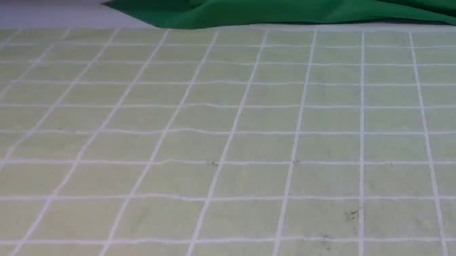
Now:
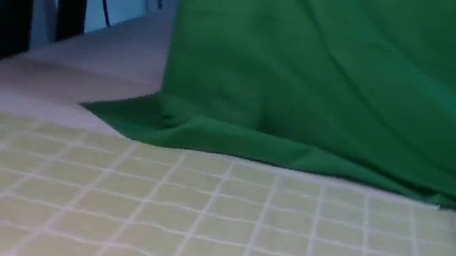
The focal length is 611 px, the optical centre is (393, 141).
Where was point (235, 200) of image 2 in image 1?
[278, 65]
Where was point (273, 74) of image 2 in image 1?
out of view
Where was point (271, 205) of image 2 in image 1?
[315, 61]
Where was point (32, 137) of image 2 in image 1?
[67, 48]
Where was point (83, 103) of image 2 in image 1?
[106, 3]
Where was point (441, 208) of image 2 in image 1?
out of view
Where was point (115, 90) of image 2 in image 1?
out of view
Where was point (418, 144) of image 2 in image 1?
out of view
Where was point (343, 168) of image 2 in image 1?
[379, 9]
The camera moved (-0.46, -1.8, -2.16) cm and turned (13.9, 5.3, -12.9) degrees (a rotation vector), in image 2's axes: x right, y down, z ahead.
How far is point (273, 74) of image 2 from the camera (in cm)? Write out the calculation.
In image 1: out of view, so can't triangulate
Depth ≈ 65.1 cm
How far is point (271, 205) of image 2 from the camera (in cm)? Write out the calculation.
In image 1: (315, 61)
Lens distortion: small
Without the rotation = (315, 61) rotated by (-13.9, -5.3, 12.9) degrees = (261, 187)
Parallax in y = 187 − 205 = -18 px
Pixels from centre = 187 − 141 = 46 px
Depth = (focal length × move down − pixels from centre × move ahead) ÷ parallax = (611 × (-1.8) − 46 × (-2.16)) ÷ (-18) = (-1099.8 − (-99.36)) ÷ (-18) = -1000.44 ÷ (-18) = 55.6 cm
